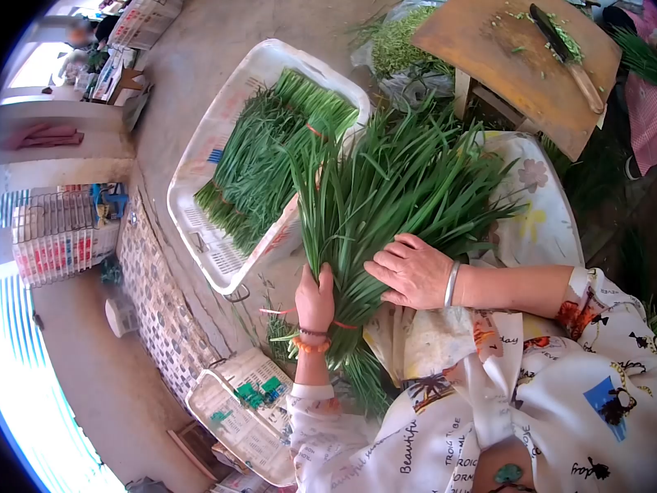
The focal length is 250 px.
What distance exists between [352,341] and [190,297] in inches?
54.06

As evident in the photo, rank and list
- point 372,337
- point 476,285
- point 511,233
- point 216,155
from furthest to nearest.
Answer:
point 216,155
point 372,337
point 511,233
point 476,285

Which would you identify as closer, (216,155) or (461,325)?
(461,325)

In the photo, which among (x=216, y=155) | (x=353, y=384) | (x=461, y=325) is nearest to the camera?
(x=461, y=325)

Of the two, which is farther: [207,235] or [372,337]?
[207,235]

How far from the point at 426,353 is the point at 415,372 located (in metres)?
0.04

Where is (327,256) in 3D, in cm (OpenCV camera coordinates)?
(-0.2, 1.5, 37.4)

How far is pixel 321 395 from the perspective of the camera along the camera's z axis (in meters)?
0.33

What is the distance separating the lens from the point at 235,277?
67.6 cm

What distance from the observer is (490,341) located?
190mm

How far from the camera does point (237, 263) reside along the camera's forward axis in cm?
83.3

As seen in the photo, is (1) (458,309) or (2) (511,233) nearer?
(1) (458,309)

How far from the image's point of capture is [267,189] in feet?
2.26

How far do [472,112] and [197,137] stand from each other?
2.949 feet

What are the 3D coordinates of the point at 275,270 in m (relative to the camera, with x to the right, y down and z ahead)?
(-0.235, 0.106, 1.098)

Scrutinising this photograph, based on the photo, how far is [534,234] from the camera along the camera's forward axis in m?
0.29

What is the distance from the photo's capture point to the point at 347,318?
370 mm

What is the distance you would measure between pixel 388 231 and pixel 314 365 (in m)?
0.22

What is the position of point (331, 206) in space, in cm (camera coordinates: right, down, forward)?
(0.4, -6.1, 37.9)

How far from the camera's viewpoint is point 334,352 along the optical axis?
388mm

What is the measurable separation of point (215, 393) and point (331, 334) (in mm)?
1226

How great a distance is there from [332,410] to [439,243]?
29.3 cm

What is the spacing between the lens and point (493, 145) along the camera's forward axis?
35.9 centimetres
